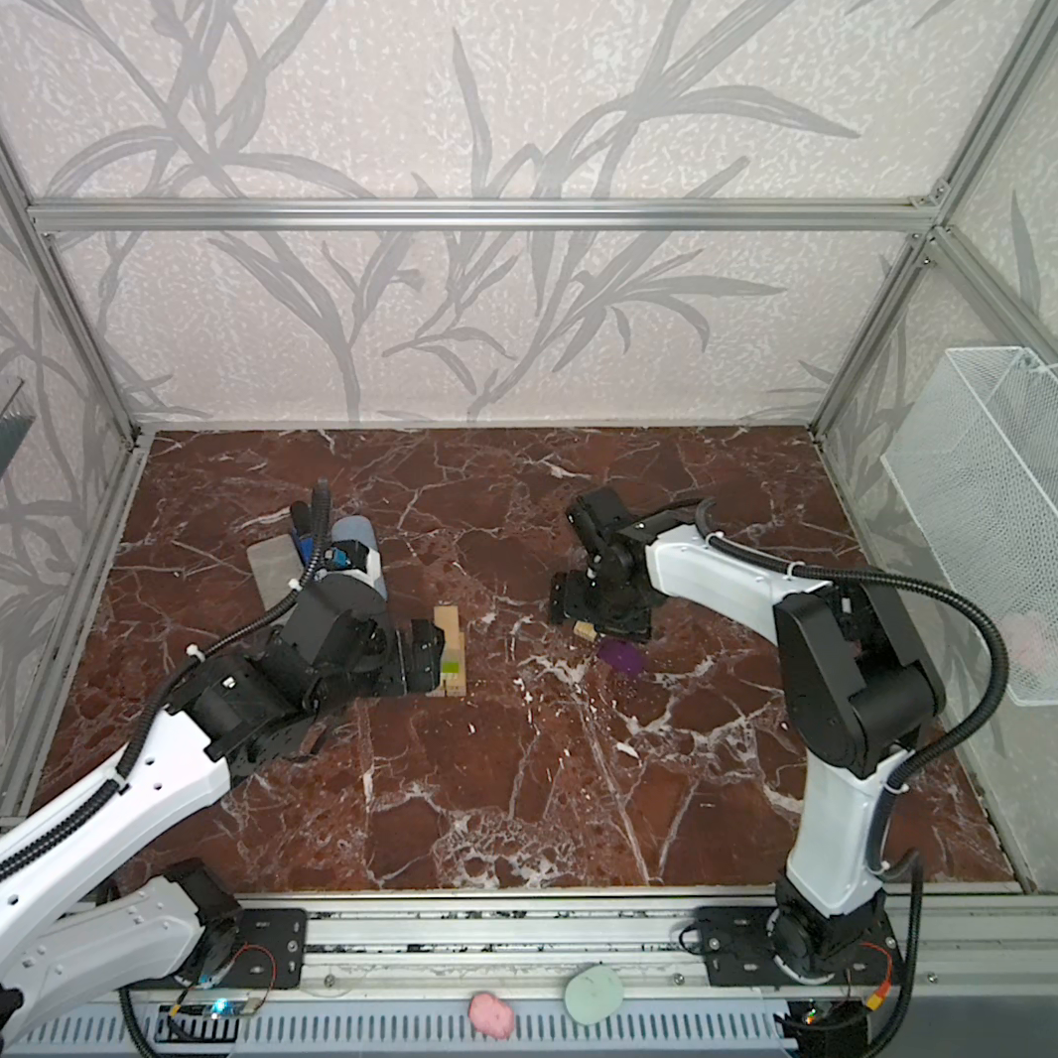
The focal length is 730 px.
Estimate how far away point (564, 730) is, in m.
0.909
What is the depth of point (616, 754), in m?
0.889
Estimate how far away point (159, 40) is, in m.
0.823
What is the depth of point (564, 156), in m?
0.933
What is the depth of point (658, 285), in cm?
108.2
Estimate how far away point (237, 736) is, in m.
0.504
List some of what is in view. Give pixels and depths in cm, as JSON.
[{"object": "aluminium front rail", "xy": [424, 941], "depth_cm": 77.0}, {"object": "green putty blob", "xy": [594, 993], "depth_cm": 70.7}, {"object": "white wire basket", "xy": [1046, 585], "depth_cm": 80.3}, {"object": "pink putty blob", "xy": [492, 1017], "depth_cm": 69.4}]
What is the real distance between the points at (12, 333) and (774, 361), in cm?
113.8
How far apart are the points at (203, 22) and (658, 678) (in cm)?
95.3
